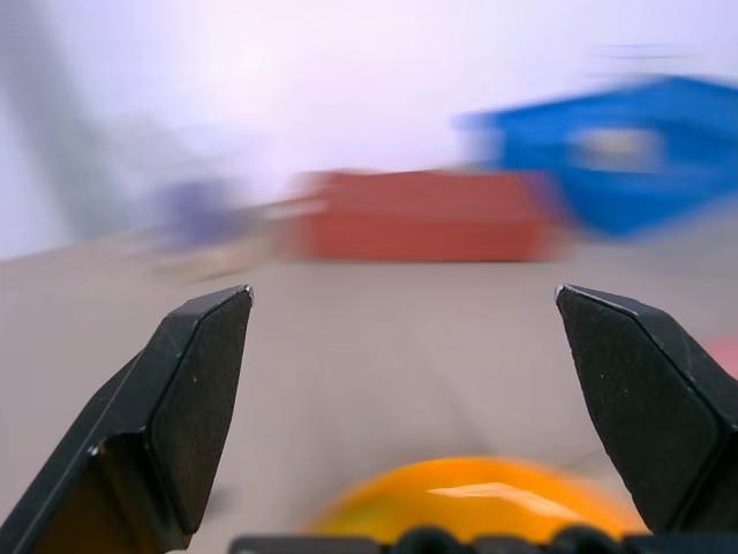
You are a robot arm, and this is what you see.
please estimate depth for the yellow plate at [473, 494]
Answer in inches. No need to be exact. 9 in, roughly.
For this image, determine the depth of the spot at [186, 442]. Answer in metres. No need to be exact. About 0.07 m.
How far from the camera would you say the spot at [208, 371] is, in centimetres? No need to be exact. It's 8 cm away.
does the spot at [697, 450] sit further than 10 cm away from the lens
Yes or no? No.
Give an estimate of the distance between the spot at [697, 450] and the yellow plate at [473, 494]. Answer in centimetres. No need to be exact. Approximately 18 cm.
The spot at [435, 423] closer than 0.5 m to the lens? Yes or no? Yes.
